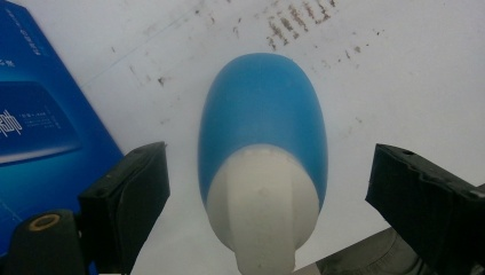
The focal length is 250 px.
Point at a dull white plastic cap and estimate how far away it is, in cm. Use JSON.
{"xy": [263, 209], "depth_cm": 6.4}
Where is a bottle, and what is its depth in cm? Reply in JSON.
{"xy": [263, 141], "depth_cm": 8.0}
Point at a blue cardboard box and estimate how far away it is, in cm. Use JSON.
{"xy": [60, 151], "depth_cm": 19.7}
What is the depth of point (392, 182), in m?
0.084
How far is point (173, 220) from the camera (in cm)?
28.3
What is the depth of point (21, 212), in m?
0.151
